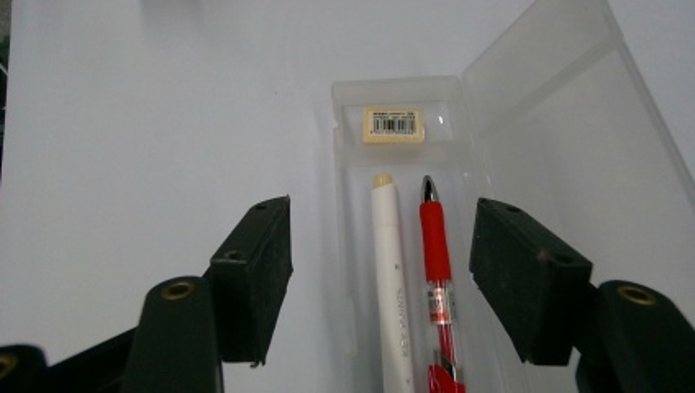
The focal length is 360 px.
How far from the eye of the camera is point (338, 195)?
18.8 cm

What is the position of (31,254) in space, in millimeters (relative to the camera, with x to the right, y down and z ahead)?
(-161, 30, 181)

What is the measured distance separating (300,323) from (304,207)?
2.30 inches

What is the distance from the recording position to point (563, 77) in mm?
138

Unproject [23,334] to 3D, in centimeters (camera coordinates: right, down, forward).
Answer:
(-15.2, 6.5, 16.7)

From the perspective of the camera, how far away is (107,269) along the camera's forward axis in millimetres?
178

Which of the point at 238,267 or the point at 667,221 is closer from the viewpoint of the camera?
the point at 238,267

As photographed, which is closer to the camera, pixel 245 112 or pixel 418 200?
pixel 418 200

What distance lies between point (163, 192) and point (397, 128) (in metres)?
0.13

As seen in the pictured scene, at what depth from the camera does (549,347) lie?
73 mm

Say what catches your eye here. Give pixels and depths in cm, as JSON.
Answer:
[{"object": "red pen", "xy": [438, 246], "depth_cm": 16.8}, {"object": "white pen", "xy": [389, 246], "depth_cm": 16.9}, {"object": "cream eraser", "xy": [394, 125], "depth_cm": 19.1}]

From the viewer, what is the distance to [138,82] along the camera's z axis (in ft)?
0.73

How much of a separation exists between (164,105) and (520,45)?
19.8cm

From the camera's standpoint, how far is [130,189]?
0.19 m

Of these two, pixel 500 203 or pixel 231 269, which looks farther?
pixel 500 203

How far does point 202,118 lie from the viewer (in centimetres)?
21.1

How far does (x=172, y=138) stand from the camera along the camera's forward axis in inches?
8.12

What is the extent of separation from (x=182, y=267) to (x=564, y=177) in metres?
0.18
